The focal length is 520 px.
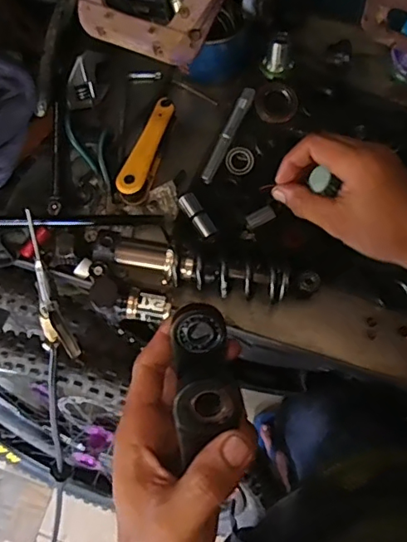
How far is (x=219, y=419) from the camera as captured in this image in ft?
0.905

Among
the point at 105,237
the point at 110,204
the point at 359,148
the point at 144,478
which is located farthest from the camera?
the point at 110,204

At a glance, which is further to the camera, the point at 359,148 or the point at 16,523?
the point at 16,523

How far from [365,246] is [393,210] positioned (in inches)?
1.47

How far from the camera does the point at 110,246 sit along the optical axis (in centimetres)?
50.9

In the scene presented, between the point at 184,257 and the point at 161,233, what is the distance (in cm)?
6.9

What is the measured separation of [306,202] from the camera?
42.2 cm

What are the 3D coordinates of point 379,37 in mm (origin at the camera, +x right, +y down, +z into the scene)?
(136, -180, 384)

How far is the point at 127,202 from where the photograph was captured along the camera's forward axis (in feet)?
1.872

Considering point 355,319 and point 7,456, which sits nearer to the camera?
point 355,319

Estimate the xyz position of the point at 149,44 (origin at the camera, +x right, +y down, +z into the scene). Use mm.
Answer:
(-32, -135, 294)

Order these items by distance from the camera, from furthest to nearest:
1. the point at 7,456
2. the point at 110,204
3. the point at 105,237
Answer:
the point at 7,456 > the point at 110,204 > the point at 105,237

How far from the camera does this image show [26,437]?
50.71 inches

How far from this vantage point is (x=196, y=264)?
0.519 metres

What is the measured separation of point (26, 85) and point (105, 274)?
0.210 meters

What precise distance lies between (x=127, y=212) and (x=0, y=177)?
140 mm

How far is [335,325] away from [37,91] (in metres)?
0.399

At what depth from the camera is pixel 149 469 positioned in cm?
30.7

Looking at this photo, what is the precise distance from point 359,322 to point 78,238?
307 mm

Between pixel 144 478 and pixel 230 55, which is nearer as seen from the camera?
pixel 144 478

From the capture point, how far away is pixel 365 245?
40.7 centimetres

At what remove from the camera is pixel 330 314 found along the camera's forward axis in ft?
1.813

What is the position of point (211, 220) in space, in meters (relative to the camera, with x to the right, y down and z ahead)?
(0.008, -0.056, 0.560)
